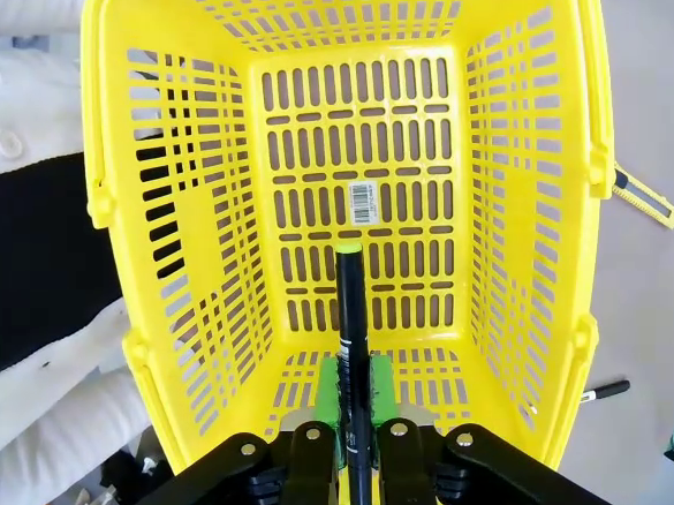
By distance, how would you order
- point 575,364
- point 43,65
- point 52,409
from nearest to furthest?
point 575,364 → point 43,65 → point 52,409

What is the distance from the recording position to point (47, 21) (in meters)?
0.284

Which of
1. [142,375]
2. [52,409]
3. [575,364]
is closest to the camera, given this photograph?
[575,364]

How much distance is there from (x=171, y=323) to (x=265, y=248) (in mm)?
153

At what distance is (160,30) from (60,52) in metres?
0.198

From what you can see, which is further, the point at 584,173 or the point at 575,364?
the point at 575,364

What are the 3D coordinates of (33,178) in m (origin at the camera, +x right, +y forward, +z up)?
(-0.223, 0.246, 0.055)

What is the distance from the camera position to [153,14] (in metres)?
0.197

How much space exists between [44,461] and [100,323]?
154 mm

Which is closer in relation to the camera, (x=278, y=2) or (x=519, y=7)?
(x=519, y=7)

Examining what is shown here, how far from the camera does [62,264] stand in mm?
285

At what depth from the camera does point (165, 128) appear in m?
0.235

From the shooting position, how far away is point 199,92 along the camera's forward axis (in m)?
0.272

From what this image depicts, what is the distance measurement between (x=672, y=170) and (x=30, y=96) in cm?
59.6

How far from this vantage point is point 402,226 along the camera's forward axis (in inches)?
14.55

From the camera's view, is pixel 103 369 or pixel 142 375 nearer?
pixel 142 375

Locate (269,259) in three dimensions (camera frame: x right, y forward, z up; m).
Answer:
(-0.064, 0.388, -0.007)

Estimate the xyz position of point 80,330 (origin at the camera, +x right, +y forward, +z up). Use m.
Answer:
(-0.223, 0.311, -0.067)

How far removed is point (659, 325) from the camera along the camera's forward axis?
0.376 meters

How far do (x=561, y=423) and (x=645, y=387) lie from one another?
0.325 metres

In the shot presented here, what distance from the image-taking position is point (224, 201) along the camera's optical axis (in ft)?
1.023

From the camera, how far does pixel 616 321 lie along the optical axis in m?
0.380

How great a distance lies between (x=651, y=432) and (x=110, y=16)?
71.2 centimetres
